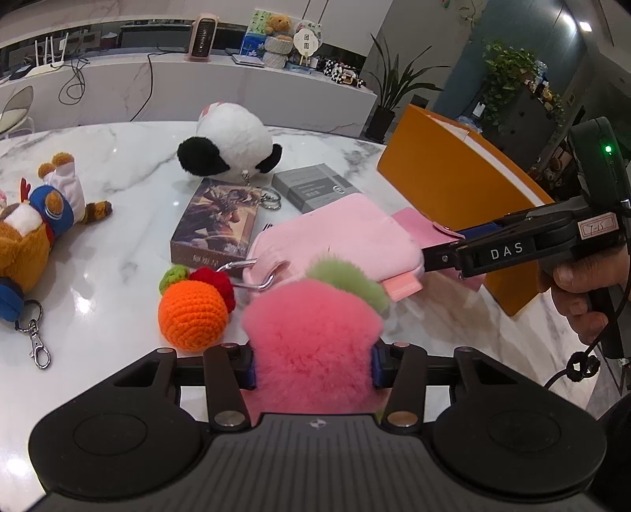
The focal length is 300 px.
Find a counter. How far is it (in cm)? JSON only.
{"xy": [118, 252], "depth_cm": 19.0}
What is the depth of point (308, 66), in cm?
131.7
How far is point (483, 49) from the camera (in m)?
1.565
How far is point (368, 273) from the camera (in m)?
0.186
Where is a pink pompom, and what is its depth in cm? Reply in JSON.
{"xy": [312, 335], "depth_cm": 11.4}
